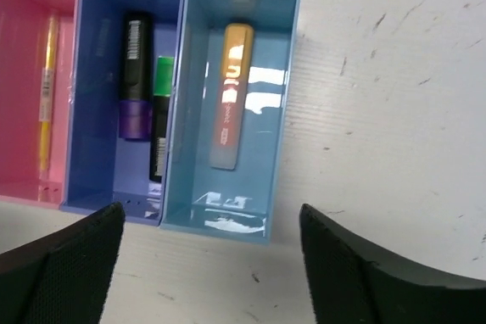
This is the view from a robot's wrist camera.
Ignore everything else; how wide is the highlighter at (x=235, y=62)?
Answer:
~0.9 inches
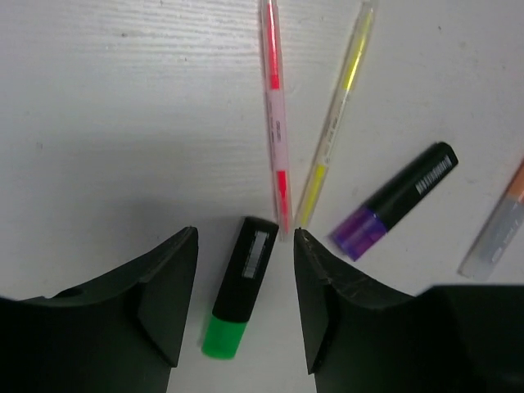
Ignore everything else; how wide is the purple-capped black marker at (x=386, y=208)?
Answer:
~0.9 inches
